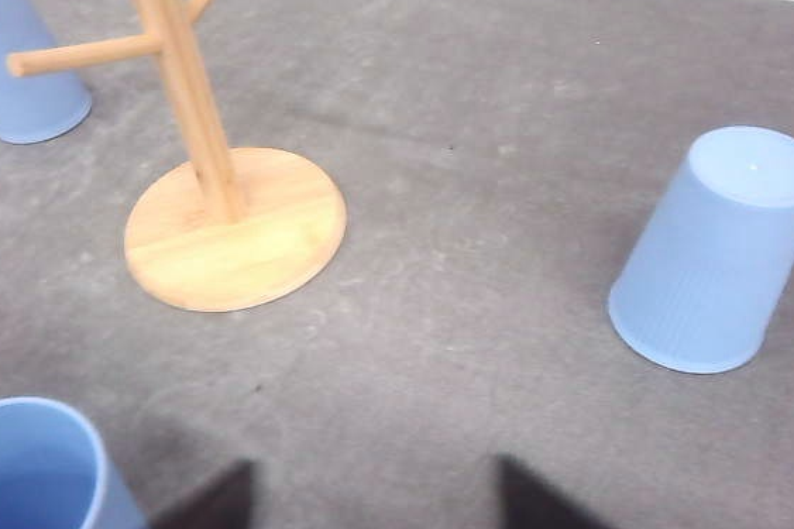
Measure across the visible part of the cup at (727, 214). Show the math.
Actual span ~ 12.6 cm
Edges: (667, 365), (762, 128)
Apparent span = sqrt((762 - 667)**2 + (365 - 128)**2) = 255 px
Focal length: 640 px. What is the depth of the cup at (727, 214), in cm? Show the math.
Depth = focal length * actual span / apparent span = 640 * 12.6 / 255 = 31.6 cm
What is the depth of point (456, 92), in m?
0.525
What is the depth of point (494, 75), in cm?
53.6
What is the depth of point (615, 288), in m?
0.376
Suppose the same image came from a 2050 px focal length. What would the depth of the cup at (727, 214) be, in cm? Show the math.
Depth = focal length * actual span / apparent span = 2050 * 12.6 / 255 = 101.3 cm
